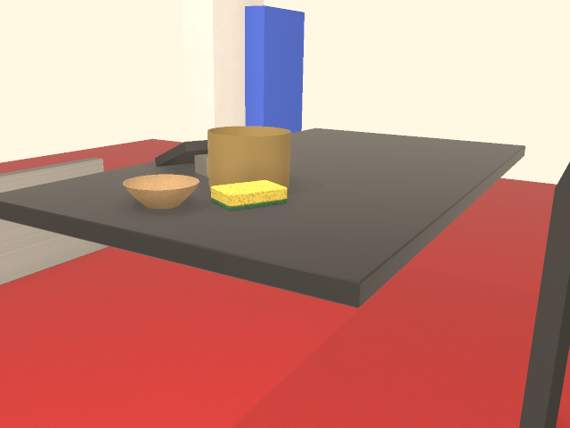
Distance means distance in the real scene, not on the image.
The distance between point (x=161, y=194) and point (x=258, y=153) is 18.9cm.
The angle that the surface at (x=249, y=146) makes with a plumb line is 0°.
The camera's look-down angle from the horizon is 15°.
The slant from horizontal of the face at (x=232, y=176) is 89°.
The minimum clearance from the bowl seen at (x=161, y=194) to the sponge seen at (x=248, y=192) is 2.2cm.
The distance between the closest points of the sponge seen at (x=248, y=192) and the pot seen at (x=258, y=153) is 0.6cm.
